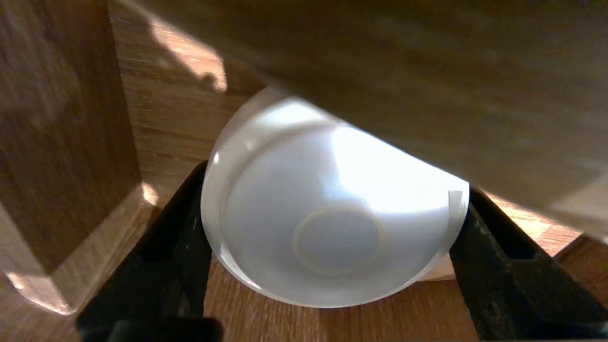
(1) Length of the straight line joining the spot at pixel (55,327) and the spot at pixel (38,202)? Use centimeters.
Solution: 5.4 centimeters
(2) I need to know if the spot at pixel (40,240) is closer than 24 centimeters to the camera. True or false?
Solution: True
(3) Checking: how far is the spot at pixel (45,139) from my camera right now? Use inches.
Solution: 3.7 inches
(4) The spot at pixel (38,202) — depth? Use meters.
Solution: 0.095 meters
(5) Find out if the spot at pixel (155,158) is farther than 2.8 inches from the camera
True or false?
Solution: True
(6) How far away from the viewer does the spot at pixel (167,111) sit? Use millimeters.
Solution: 135 millimeters
